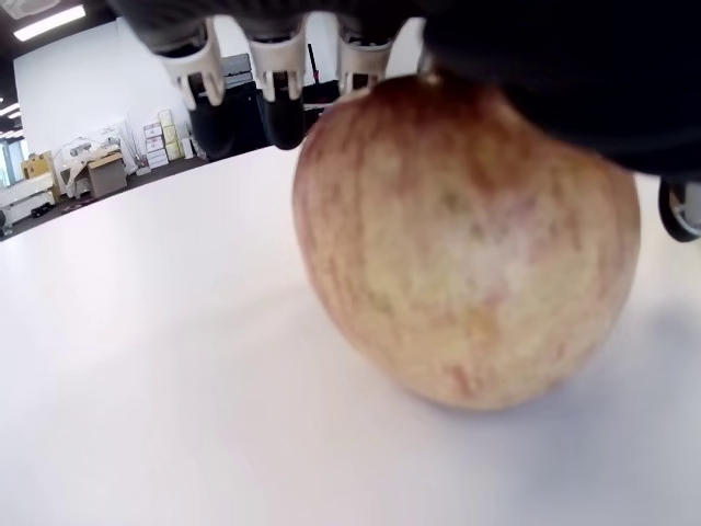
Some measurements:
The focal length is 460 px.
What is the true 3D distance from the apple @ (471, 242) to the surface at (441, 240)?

The surface at (441, 240) lies at a distance from the apple @ (471, 242) of about 0.4 cm.

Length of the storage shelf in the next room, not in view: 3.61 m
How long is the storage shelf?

3.61 m

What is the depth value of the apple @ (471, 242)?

In this image, the depth of the apple @ (471, 242) is roughly 6.1 cm.

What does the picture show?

A robotic hand with dark fingertips is over a red and yellow apple on a white surface, with a cluttered room behind.

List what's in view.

An apple, robotic fingers, a white tabletop, cardboard boxes, ceiling lights and a white wall.

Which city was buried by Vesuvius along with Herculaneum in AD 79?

Pompeii was buried by the eruption.

